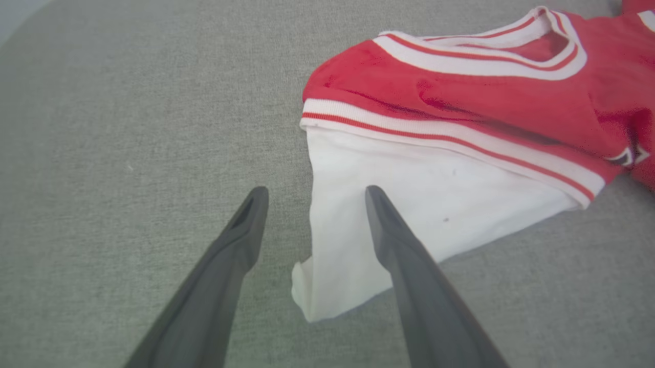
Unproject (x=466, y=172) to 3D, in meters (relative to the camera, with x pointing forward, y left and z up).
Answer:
(0.126, -0.072, 0.002)

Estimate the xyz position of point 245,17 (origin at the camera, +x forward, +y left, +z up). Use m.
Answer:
(0.201, 0.065, 0.132)

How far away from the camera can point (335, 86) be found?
0.476ft

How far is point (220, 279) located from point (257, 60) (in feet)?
0.520

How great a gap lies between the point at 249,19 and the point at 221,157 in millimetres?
128

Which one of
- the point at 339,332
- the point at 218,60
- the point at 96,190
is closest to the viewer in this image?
the point at 339,332

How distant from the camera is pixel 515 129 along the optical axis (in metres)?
0.133

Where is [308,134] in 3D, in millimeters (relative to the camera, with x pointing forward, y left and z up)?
(141, 10, 24)

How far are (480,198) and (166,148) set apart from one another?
6.95 inches

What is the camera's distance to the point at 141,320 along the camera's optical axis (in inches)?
4.53

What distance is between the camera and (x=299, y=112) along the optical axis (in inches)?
6.22

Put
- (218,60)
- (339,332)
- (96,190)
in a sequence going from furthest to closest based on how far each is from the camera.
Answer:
(218,60) → (96,190) → (339,332)

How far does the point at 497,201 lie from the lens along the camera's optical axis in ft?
0.391

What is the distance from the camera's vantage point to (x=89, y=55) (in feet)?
0.626

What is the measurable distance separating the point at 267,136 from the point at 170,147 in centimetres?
6.0

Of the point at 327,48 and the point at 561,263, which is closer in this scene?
the point at 561,263

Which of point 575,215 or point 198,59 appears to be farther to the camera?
point 198,59

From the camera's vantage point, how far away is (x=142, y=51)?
0.615 feet

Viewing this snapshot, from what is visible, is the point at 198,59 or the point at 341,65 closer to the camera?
the point at 341,65

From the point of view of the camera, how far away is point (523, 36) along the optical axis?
18.2 cm

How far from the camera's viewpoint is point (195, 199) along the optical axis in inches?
5.37

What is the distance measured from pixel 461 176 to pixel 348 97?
0.074 meters

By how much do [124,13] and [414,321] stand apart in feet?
1.036
